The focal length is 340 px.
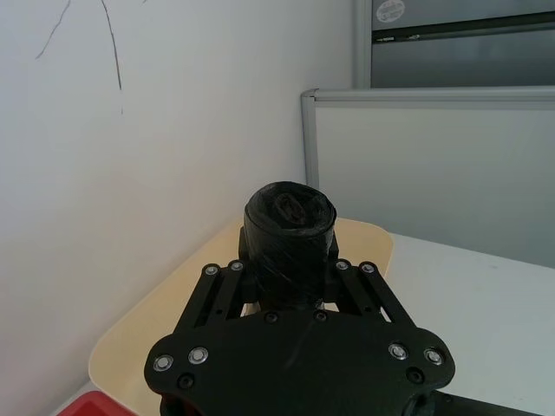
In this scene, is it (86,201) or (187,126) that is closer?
(86,201)

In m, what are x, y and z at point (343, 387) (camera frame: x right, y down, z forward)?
(0.017, 0.046, 0.087)

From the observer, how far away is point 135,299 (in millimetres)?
447

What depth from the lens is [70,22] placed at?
29.6 cm

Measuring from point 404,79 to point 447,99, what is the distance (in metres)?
0.308

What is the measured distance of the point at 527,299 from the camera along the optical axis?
47.8 centimetres

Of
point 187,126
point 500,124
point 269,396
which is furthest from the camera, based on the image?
point 500,124

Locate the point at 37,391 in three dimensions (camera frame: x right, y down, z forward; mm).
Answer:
(-253, 193, 358)

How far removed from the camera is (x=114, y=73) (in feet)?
1.122

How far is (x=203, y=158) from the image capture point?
486 millimetres

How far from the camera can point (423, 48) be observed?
0.804 m

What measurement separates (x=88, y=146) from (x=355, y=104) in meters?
0.481

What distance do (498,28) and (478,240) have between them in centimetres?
46.5

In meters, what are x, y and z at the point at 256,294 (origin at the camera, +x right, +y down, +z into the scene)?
(-0.010, 0.040, 0.161)

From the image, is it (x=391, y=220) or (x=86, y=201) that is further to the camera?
(x=391, y=220)

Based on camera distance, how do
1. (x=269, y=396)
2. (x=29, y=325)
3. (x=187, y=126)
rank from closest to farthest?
(x=269, y=396)
(x=29, y=325)
(x=187, y=126)

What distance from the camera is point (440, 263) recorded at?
0.563m

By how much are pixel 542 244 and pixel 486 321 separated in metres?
0.270

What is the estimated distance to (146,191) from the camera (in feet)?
1.368

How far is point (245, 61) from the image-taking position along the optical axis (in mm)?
513

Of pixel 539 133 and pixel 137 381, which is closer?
pixel 137 381

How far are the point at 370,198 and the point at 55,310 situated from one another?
57.8 centimetres
